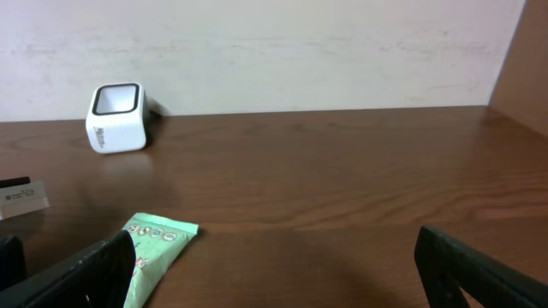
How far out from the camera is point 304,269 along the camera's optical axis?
27.0 cm

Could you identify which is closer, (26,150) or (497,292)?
(497,292)

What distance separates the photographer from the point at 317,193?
369 millimetres

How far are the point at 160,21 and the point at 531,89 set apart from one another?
28.41 inches

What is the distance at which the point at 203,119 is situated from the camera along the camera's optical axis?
0.58 meters

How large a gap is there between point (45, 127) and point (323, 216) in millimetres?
590

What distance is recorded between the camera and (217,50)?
0.55 metres

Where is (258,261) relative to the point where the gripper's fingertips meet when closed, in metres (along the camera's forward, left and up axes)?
(0.185, 0.013, -0.075)

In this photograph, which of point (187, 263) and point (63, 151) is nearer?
point (187, 263)

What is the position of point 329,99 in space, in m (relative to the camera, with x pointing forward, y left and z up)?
(0.609, -0.127, 0.117)

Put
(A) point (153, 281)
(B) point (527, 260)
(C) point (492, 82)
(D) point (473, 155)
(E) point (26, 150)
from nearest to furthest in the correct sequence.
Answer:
(A) point (153, 281)
(B) point (527, 260)
(D) point (473, 155)
(E) point (26, 150)
(C) point (492, 82)

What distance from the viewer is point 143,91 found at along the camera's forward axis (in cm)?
50.3

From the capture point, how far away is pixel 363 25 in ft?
1.76

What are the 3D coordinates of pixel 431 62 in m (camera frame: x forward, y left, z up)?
(0.582, -0.339, 0.190)

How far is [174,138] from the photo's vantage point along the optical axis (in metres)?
0.51

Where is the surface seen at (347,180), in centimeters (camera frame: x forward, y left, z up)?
(39.3, -10.7, -4.0)

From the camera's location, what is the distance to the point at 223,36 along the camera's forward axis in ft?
1.75

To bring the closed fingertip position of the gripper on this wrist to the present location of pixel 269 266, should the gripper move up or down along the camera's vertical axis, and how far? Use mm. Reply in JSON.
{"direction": "down", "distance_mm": 78}

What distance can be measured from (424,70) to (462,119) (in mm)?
129

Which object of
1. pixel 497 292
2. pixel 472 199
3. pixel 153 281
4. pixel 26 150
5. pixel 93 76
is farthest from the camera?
pixel 93 76

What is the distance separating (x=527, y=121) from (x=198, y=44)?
26.19 inches

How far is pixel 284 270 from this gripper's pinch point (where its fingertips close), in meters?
0.19

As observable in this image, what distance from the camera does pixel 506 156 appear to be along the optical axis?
44.5cm

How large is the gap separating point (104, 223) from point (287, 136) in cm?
31.4

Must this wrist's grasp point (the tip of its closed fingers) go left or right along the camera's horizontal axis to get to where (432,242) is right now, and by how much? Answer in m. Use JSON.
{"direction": "right", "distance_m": 0.049}

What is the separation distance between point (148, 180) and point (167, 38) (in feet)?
0.95
